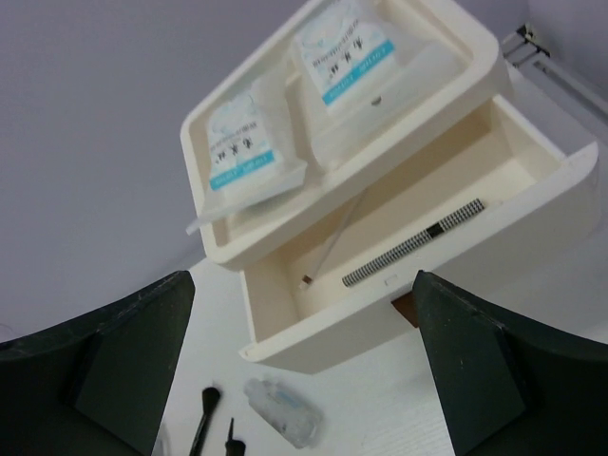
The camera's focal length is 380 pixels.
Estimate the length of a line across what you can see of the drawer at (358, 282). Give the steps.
True span: about 24.9 cm
Edges: (243, 356), (561, 152)
Apparent span = sqrt((561 - 243)^2 + (356 - 152)^2) = 378 px
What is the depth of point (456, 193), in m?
0.306
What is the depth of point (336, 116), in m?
0.274
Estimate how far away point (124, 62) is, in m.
0.471
